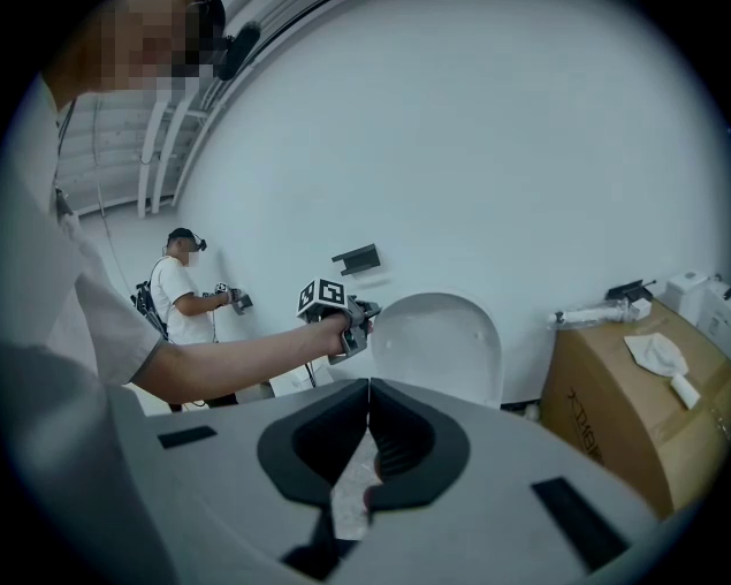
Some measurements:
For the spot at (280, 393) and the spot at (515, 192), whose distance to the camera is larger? The spot at (280, 393)
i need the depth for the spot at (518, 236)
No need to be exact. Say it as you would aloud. Four hundred eighty-eight millimetres
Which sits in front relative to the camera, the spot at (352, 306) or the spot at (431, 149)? The spot at (352, 306)
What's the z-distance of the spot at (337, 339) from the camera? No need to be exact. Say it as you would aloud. Three hundred nineteen millimetres
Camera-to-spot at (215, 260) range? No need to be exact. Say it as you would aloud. One thousand two hundred ninety-two millimetres
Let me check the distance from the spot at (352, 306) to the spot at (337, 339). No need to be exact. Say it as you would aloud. Sixty-nine millimetres
